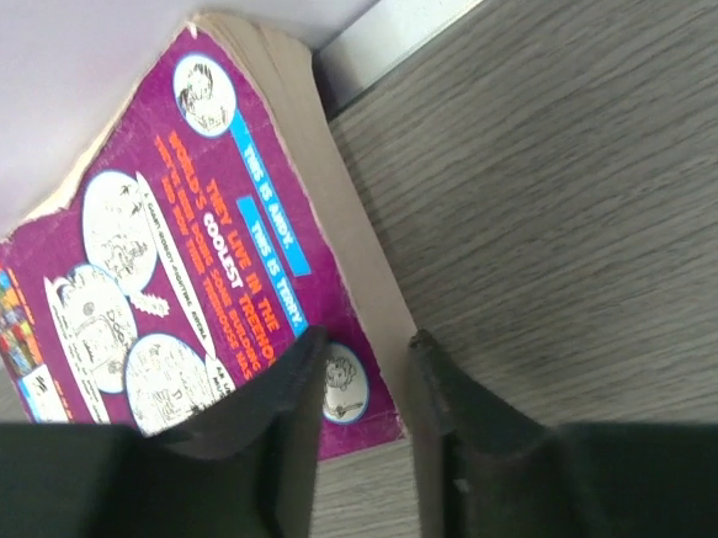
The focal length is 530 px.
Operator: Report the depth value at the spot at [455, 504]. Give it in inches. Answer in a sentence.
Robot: The range from the camera to the spot at [455, 504] is 2.4 inches.
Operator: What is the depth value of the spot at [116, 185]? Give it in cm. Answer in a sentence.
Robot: The distance between the lens and the spot at [116, 185] is 17.2 centimetres.
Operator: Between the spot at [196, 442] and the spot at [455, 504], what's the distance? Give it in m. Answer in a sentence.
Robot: Taking depth into account, the spot at [196, 442] and the spot at [455, 504] are 0.034 metres apart.
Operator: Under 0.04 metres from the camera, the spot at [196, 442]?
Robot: Nope.
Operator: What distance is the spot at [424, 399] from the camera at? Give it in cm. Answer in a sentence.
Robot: The depth of the spot at [424, 399] is 10.0 centimetres.
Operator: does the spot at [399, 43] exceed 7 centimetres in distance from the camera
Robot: Yep.
